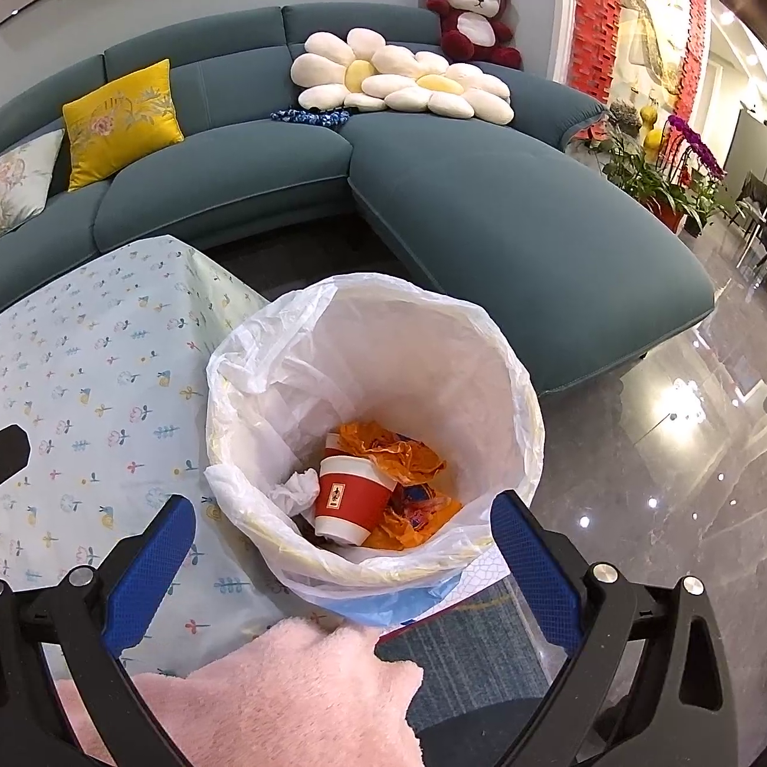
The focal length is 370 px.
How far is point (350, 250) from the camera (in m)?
1.120
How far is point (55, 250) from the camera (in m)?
0.665
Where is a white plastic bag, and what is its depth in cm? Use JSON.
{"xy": [350, 347], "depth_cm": 36.5}
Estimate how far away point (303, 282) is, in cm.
104.3
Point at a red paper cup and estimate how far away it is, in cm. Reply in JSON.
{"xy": [353, 488], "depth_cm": 36.3}
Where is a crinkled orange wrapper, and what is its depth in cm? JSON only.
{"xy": [416, 512], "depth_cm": 36.9}
